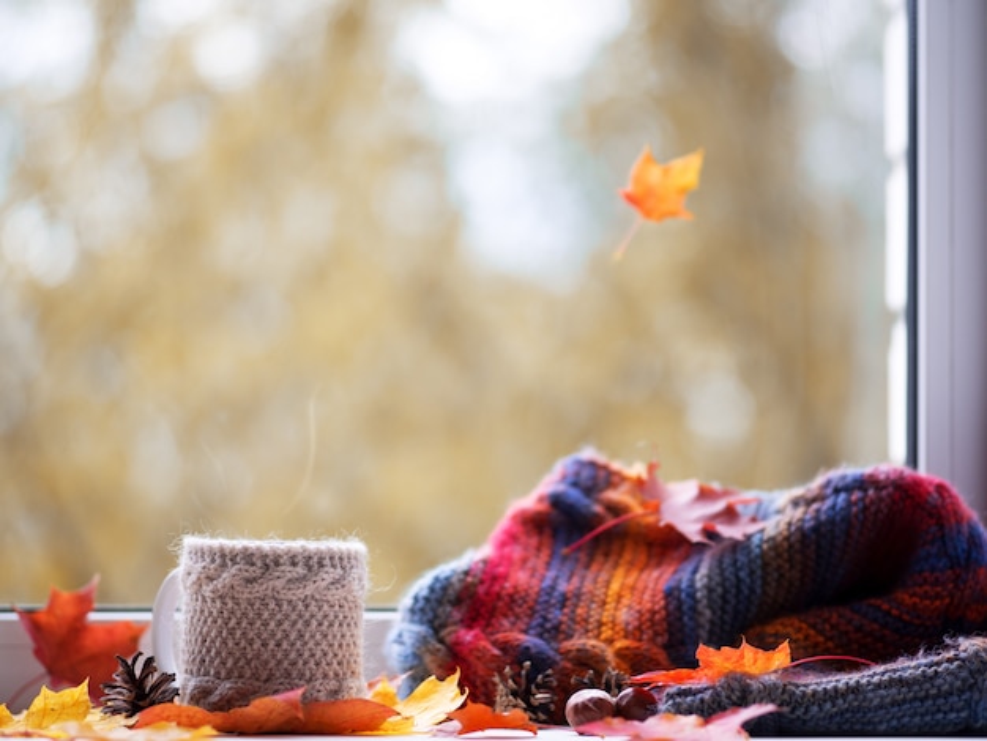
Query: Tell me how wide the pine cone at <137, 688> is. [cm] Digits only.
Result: 3.9
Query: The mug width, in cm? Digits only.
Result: 11.0
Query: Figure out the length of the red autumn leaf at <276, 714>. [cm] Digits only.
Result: 13.0
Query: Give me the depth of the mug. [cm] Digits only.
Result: 86.3
